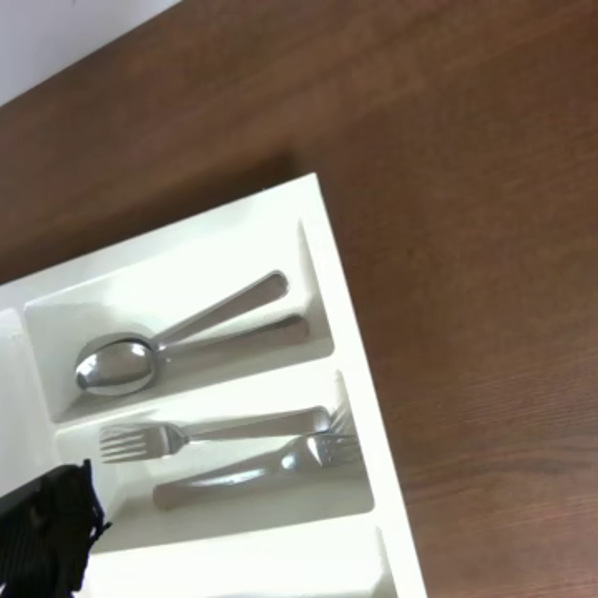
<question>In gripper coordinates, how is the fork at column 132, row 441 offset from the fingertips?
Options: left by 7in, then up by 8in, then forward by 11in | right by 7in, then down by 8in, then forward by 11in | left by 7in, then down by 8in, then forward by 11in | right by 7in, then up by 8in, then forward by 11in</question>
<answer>left by 7in, then down by 8in, then forward by 11in</answer>
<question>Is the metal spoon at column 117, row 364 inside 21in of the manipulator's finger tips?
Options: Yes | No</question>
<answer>Yes</answer>
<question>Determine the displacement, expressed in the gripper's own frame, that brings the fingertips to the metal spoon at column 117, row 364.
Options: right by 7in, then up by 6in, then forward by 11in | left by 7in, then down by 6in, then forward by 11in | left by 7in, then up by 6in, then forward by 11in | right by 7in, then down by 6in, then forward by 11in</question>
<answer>left by 7in, then down by 6in, then forward by 11in</answer>
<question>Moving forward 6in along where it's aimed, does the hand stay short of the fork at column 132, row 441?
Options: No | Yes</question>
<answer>Yes</answer>
